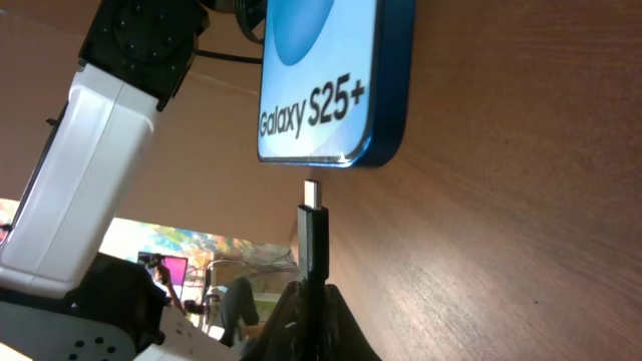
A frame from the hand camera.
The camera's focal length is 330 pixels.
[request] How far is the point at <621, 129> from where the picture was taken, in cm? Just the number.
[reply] 26.2
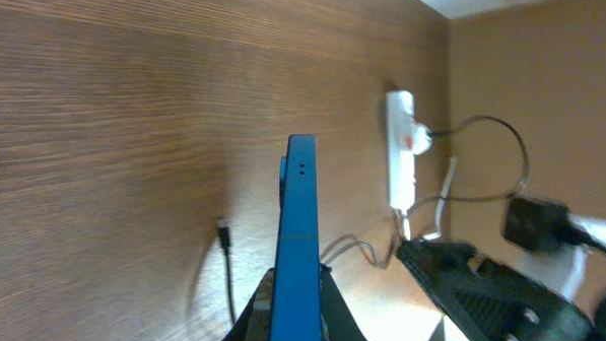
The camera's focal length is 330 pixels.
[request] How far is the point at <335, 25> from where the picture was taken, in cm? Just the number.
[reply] 43.5
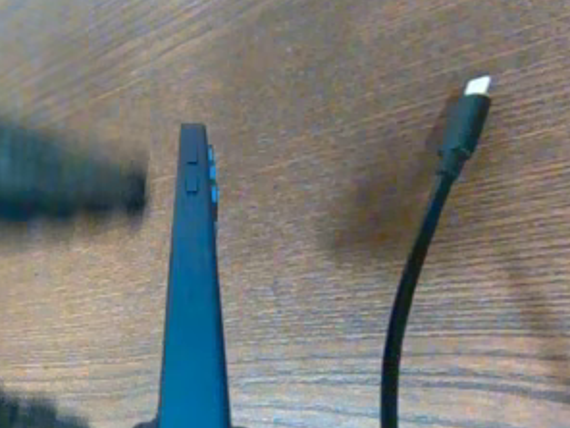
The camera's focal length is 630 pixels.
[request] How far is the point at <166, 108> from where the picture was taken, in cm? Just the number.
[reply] 28.9
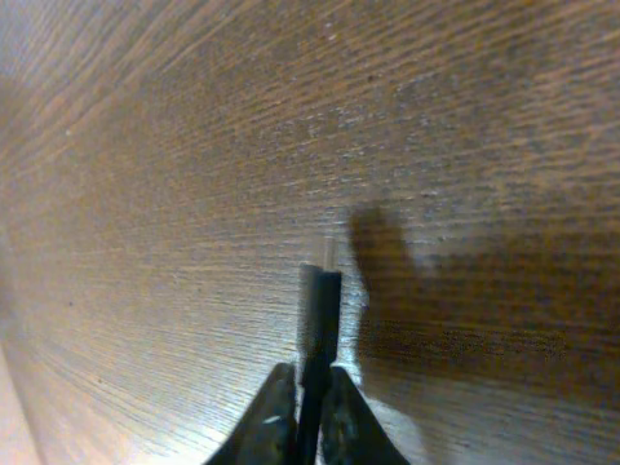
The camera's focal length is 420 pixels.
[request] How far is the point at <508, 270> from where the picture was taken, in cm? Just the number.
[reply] 6.9
